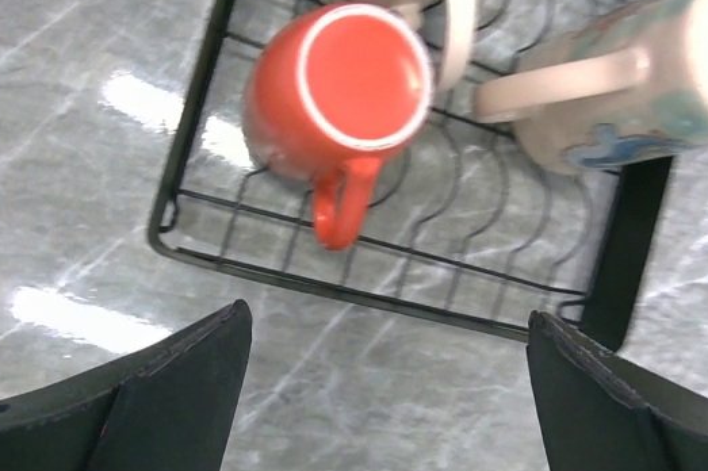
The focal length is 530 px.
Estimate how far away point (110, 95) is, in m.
0.293
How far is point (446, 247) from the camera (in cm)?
36.6
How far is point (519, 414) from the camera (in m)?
0.395
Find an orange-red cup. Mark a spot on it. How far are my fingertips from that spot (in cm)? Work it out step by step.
Where the fingertips would meet: pixel (388, 319), depth: about 14.9 cm
Orange-red cup: pixel (337, 96), depth: about 20.8 cm
Ahead = object depth - fingertip depth = 20.8 - 14.9 = 5.9 cm
Right of the fingertips: about -2.2 cm
Down from the fingertips: about -8.0 cm
Distance = sqrt(ahead^2 + right^2 + down^2) = sqrt(5.9^2 + (-2.2)^2 + (-8.0)^2) = 10.2 cm
